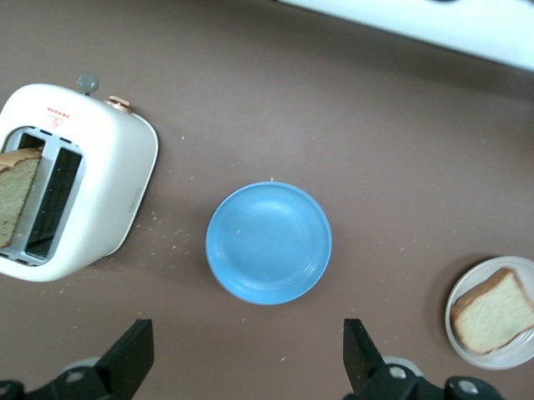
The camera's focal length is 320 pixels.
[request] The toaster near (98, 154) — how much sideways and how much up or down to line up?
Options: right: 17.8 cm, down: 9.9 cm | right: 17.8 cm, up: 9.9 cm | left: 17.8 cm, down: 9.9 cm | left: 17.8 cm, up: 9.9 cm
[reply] left: 17.8 cm, up: 9.9 cm
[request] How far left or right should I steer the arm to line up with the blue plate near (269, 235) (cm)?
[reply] Right: 1.0 cm
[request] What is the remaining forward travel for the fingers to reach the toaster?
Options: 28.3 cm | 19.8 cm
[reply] 19.8 cm
